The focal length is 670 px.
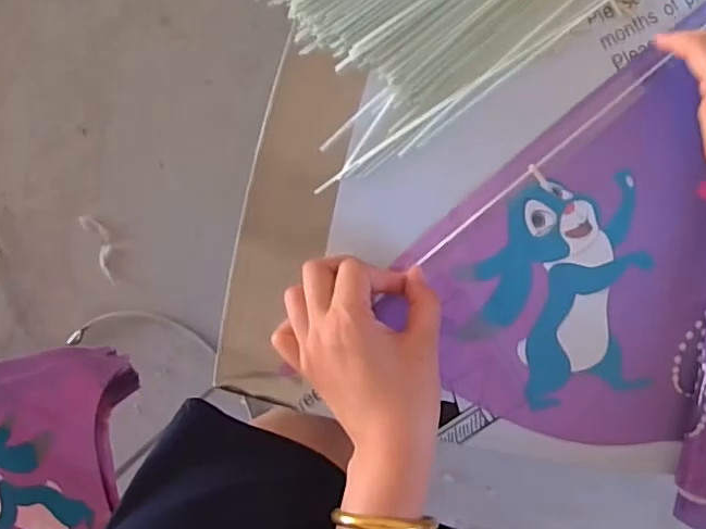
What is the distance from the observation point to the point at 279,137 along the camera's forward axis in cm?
45.7

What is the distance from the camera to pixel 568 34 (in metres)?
0.426

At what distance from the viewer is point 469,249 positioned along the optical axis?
443 millimetres

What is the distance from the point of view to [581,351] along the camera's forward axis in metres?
0.442

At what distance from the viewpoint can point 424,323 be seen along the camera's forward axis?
416 millimetres

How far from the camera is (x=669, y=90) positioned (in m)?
0.424

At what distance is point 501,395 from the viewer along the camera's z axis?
17.68 inches

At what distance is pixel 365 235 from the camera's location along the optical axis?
45.1cm

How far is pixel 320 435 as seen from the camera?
487mm
